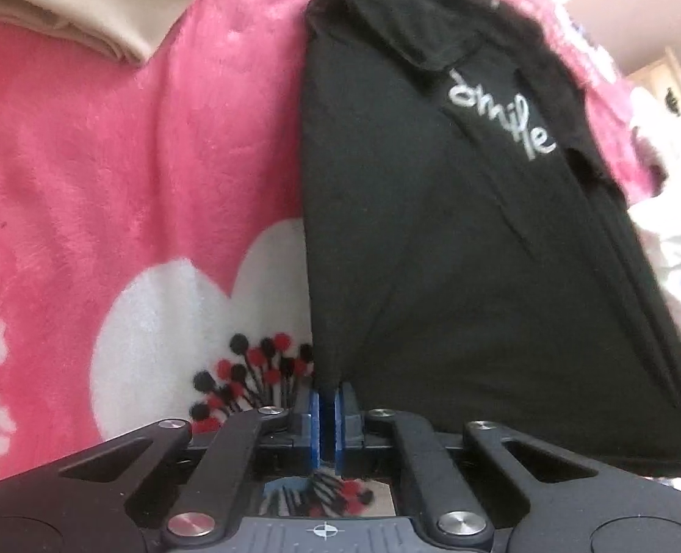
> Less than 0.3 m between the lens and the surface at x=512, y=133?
No.
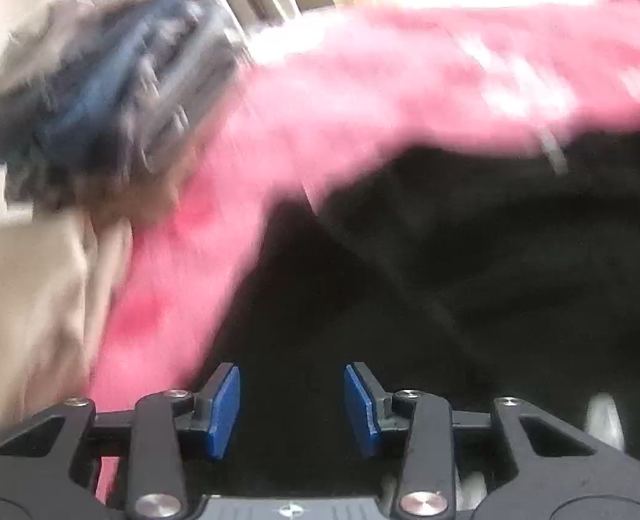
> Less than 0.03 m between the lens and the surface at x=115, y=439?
No.
